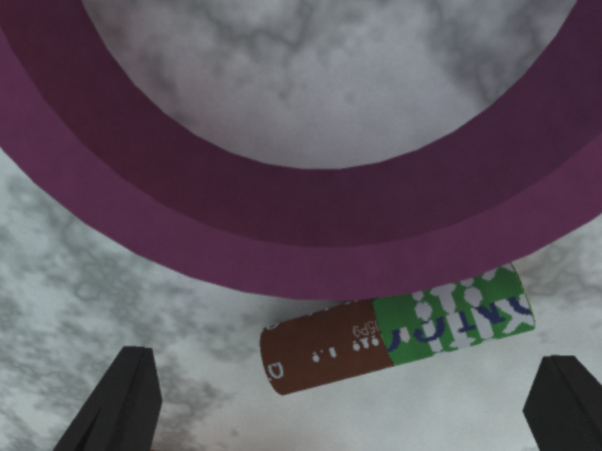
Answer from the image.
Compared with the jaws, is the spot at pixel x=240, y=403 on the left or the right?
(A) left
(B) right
A
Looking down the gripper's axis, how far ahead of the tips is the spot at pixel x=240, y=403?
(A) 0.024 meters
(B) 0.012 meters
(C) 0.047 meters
B
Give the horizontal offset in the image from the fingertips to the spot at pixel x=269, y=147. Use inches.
0.6 inches to the left
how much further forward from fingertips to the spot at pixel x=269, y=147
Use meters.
0.012 meters
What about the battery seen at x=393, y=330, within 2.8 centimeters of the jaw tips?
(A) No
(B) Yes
B
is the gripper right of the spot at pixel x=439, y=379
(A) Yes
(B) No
B
